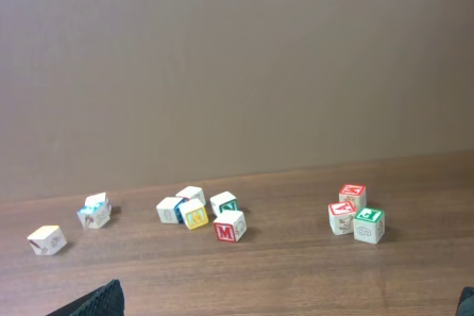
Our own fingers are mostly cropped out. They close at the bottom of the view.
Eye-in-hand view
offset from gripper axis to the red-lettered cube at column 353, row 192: right: 3.3 inches, down: 5.7 inches
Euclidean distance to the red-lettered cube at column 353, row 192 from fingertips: 15.4 inches
